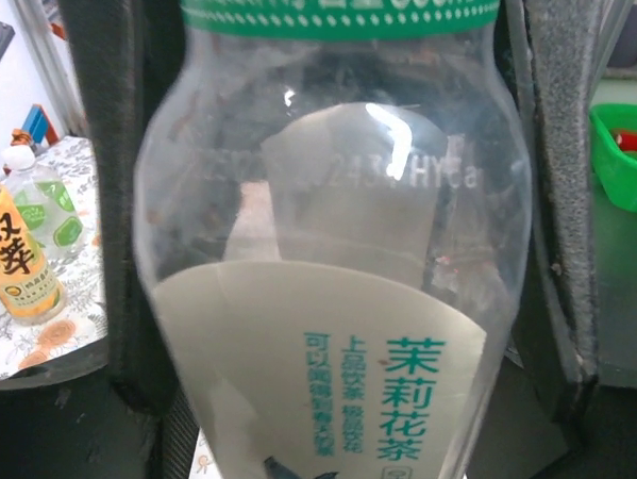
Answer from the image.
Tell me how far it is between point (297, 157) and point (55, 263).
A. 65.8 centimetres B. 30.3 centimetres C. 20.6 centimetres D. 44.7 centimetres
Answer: A
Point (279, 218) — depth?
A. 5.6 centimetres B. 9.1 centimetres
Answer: A
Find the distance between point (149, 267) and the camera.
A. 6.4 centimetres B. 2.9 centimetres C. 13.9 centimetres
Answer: A
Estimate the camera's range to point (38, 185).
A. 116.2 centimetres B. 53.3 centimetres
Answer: B
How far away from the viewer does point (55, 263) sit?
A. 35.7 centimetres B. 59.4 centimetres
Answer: B
